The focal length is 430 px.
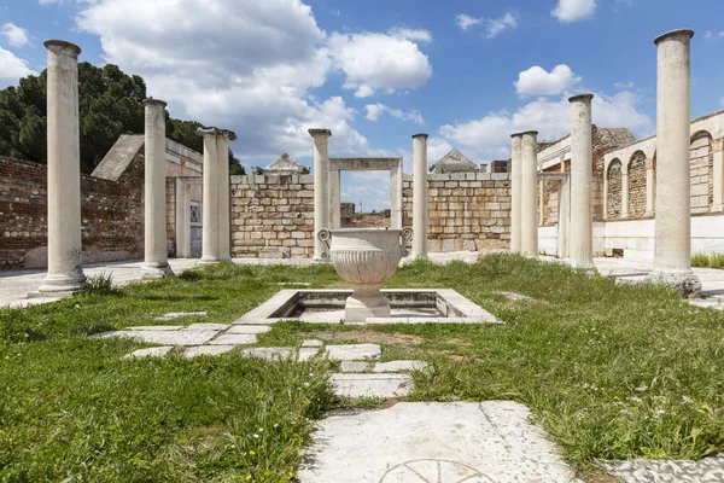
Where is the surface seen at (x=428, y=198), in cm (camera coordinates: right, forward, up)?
(255, 1648, 163)

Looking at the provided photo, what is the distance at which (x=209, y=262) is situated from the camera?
491 inches

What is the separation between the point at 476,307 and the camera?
588cm

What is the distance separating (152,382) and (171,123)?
33.3 m

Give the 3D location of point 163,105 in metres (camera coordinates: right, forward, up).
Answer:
(-4.74, 10.36, 3.25)

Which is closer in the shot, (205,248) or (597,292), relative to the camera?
(597,292)

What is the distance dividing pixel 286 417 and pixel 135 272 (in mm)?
10978

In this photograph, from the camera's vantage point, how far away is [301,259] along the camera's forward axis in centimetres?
1600

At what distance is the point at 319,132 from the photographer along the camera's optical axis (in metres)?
13.5

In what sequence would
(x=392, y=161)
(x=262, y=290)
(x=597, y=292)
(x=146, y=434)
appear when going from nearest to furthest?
(x=146, y=434) < (x=597, y=292) < (x=262, y=290) < (x=392, y=161)

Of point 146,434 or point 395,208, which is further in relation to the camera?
point 395,208

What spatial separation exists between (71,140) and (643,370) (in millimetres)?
8433

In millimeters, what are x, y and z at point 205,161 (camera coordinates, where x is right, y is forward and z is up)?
(-4628, 12836, 2377)

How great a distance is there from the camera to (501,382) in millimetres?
2910

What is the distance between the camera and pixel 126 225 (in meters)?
17.0

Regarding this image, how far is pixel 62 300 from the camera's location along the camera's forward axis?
6.34 meters

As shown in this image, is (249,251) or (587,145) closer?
(587,145)

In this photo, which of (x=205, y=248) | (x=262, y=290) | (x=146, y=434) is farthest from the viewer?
(x=205, y=248)

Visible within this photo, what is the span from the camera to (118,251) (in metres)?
16.6

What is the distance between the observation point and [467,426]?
7.68ft

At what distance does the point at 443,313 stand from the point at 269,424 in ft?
16.2

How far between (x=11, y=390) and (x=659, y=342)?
4777 mm

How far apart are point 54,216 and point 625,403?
26.7ft
